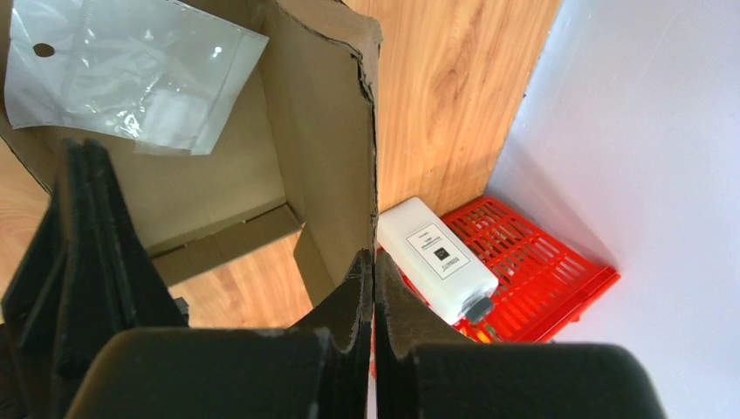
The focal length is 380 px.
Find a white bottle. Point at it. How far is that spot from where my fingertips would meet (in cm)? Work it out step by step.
Where the fingertips would meet: at (373, 257), depth ≈ 14.9 cm
White bottle: at (450, 277), depth ≈ 44.5 cm
Ahead = object depth - fingertip depth = 44.5 - 14.9 = 29.6 cm
Right of the fingertips ≈ 8.8 cm
Down from the fingertips ≈ 5.8 cm
Total distance = sqrt(ahead^2 + right^2 + down^2) = sqrt(29.6^2 + 8.8^2 + 5.8^2) = 31.4 cm
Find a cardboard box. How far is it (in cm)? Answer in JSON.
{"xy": [191, 223], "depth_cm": 29.4}
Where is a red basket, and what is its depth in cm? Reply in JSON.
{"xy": [553, 283], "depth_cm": 53.5}
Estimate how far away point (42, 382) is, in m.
0.13
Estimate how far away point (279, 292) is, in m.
0.49
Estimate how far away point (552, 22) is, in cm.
44.1
